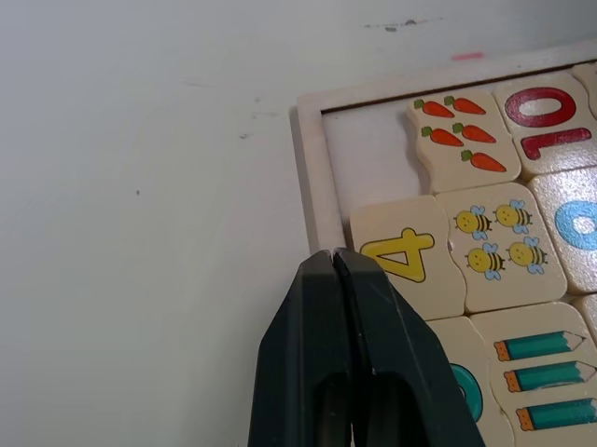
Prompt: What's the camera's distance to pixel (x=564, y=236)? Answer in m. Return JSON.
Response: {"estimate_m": 0.102}

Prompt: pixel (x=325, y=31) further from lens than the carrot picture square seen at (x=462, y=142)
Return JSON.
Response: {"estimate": true}

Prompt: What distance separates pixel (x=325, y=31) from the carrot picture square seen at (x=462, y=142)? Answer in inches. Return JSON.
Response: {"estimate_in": 2.9}

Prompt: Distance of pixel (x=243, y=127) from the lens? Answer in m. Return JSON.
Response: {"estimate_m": 0.135}

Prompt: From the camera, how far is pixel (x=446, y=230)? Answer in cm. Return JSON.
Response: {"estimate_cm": 10.7}

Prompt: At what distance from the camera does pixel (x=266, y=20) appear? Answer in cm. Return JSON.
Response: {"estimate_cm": 15.4}

